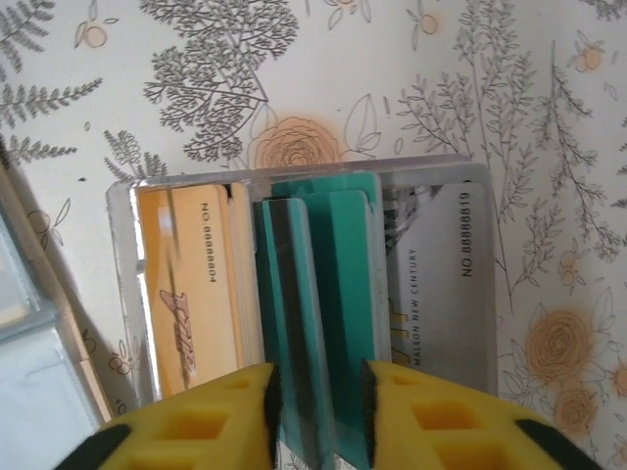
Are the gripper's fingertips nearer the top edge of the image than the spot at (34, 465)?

Yes

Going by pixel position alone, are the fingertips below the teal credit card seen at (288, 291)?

Yes

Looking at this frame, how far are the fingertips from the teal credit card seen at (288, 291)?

About 28 millimetres

